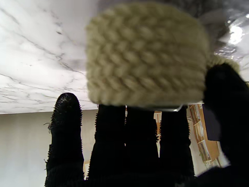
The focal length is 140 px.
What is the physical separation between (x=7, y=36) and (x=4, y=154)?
489 millimetres

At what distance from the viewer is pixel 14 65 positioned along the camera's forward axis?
4.50 inches

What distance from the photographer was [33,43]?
0.086m

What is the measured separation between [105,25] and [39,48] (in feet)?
0.168

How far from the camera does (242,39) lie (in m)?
0.094

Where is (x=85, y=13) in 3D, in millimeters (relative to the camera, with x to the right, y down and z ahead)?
(-17, -36, 66)

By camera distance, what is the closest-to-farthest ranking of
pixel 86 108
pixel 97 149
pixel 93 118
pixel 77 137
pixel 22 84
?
pixel 97 149 < pixel 77 137 < pixel 22 84 < pixel 86 108 < pixel 93 118

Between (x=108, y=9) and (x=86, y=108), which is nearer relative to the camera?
(x=108, y=9)

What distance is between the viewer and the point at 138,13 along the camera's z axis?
6.0cm

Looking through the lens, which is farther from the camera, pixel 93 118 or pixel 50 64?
pixel 93 118

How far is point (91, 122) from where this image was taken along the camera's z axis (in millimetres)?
551

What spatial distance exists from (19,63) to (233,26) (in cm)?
14.8

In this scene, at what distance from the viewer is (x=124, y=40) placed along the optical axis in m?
0.062

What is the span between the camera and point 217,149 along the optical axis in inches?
36.27

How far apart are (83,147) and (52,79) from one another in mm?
419

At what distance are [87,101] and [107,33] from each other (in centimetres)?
26.8

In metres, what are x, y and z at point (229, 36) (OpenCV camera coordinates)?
(0.071, -0.038, 0.090)

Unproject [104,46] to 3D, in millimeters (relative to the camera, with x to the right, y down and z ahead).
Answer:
(-9, -22, 67)

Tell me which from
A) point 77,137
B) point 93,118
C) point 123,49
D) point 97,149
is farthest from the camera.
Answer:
point 93,118

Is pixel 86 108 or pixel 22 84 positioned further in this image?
pixel 86 108

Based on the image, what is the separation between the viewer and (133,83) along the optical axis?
0.063 m

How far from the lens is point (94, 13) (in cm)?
6.6

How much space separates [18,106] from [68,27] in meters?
0.299
